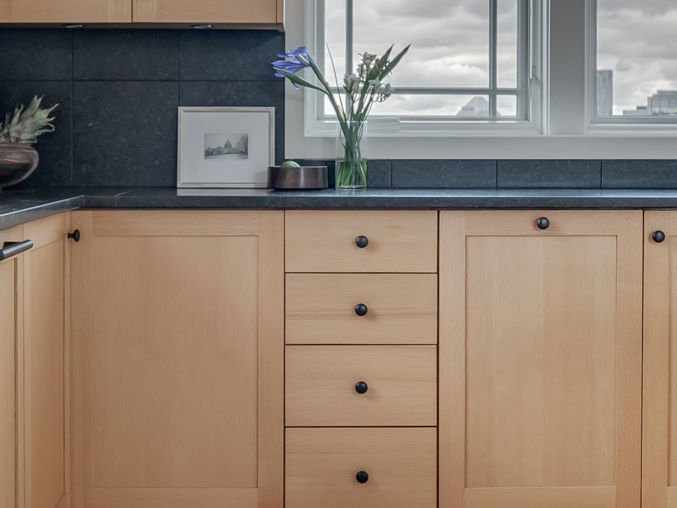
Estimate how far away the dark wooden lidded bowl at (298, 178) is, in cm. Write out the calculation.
Endpoints: (268, 177), (327, 177)
Physical size ≈ 16.6 cm
Size in pixels = 327 − 268 = 59 px
Focal length ≈ 1030 px
Distance from the camera = focal length × physical size / size in pixels = 1030 × 16.6 / 59 = 289.8 cm
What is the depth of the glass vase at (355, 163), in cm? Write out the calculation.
Endpoints: (360, 123), (360, 191)
Physical size ≈ 19.9 cm
Size in pixels = 191 − 123 = 68 px
Distance from the camera = focal length × physical size / size in pixels = 1030 × 19.9 / 68 = 301.4 cm
